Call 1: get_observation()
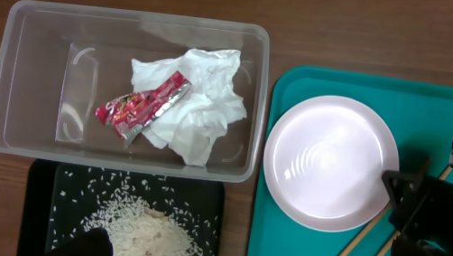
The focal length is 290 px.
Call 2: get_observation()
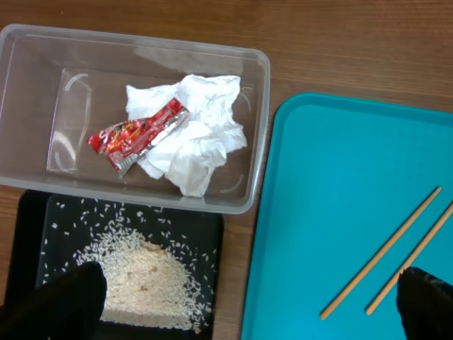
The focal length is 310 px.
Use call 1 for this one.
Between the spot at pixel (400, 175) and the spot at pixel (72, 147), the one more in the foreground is the spot at pixel (400, 175).
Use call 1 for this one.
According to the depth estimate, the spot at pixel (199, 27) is 14.3 inches from the camera.
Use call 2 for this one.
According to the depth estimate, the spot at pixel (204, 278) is 16.7 inches from the camera.
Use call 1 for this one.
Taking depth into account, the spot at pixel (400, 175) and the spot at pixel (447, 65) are 7.7 inches apart.
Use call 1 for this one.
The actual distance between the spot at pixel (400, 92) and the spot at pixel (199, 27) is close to 11.7 inches.
